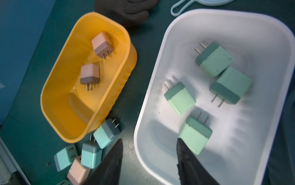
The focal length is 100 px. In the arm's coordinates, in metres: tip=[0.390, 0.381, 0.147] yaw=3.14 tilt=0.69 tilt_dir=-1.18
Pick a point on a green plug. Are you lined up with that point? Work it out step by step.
Green plug: pixel (195, 135)
Spot straight below the gripper: (167, 125)
Offset right in the picture: about 0.049 m
Offset up in the picture: about -0.010 m
Picture right, in the arm's axes = (cos(yaw), sin(yaw)) = (cos(3.14), sin(3.14)) = (-1.000, 0.002)
Picture up, in the arm's axes = (-sin(yaw), cos(yaw)) = (-0.002, -1.000)
Move = offset right * picture right + offset up * picture up = 0.049 * (-1.000, 0.002) + (-0.010) * (-0.002, -1.000) = (-0.049, 0.010) m
Target = tip + move = (0.390, 0.381) + (-0.049, 0.010) = (0.341, 0.391) m
Length of the move = sqrt((-0.049)^2 + 0.010^2) = 0.050 m
Lined up (within 0.02 m)? 0.050 >= 0.02, so no
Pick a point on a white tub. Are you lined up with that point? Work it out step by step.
White tub: pixel (247, 136)
Spot straight below the gripper: (167, 125)
Offset right in the picture: about 0.118 m
Offset up in the picture: about -0.005 m
Picture right, in the arm's axes = (cos(yaw), sin(yaw)) = (cos(3.14), sin(3.14)) = (-1.000, 0.002)
Picture up, in the arm's axes = (-sin(yaw), cos(yaw)) = (-0.002, -1.000)
Move = offset right * picture right + offset up * picture up = 0.118 * (-1.000, 0.002) + (-0.005) * (-0.002, -1.000) = (-0.118, 0.005) m
Target = tip + move = (0.390, 0.381) + (-0.118, 0.005) = (0.272, 0.386) m
Length of the move = sqrt((-0.118)^2 + 0.005^2) = 0.118 m
Lined up (within 0.02 m)? 0.118 >= 0.02, so no
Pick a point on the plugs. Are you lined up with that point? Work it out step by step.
Plugs: pixel (181, 97)
Spot straight below the gripper: (167, 125)
Offset right in the picture: about 0.028 m
Offset up in the picture: about 0.050 m
Picture right, in the arm's axes = (cos(yaw), sin(yaw)) = (cos(3.14), sin(3.14)) = (-1.000, 0.002)
Picture up, in the arm's axes = (-sin(yaw), cos(yaw)) = (-0.002, -1.000)
Move = offset right * picture right + offset up * picture up = 0.028 * (-1.000, 0.002) + 0.050 * (-0.002, -1.000) = (-0.028, -0.050) m
Target = tip + move = (0.390, 0.381) + (-0.028, -0.050) = (0.362, 0.331) m
Length of the move = sqrt((-0.028)^2 + (-0.050)^2) = 0.057 m
Lined up (within 0.02 m)? 0.057 >= 0.02, so no
